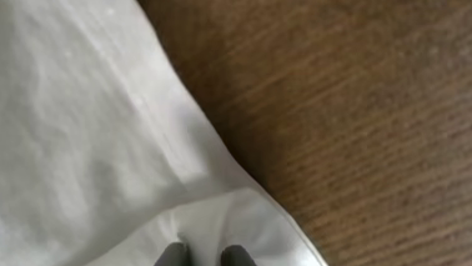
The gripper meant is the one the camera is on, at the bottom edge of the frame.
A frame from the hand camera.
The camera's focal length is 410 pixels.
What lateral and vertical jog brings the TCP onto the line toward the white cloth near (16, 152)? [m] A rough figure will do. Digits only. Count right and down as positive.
(-0.06, -0.01)
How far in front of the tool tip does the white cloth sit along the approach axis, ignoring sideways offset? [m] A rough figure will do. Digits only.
0.04
